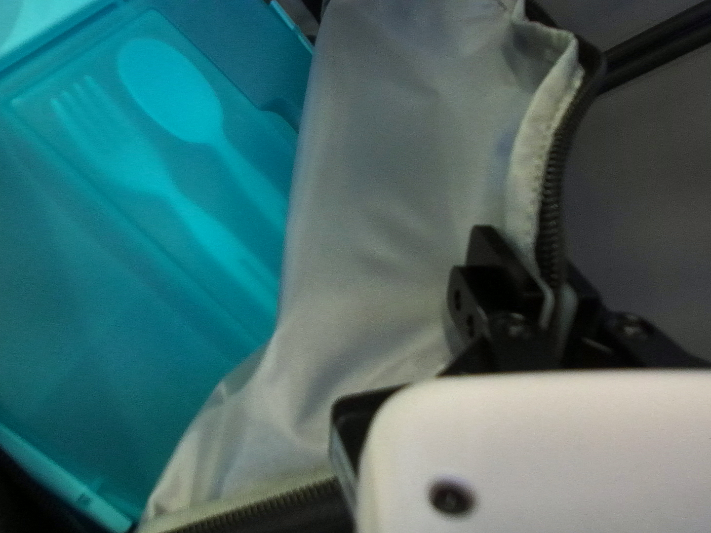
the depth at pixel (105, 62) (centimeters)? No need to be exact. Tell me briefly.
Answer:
From the viewpoint of this photo, pixel (105, 62) is 20 cm away.
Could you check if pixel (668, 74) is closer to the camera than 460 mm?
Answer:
no
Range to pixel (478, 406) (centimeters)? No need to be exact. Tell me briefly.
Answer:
The estimated depth of pixel (478, 406) from the camera is 8 cm.
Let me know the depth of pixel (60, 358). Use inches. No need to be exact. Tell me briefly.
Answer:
The depth of pixel (60, 358) is 7 in.
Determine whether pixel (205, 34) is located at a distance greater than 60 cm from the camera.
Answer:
no
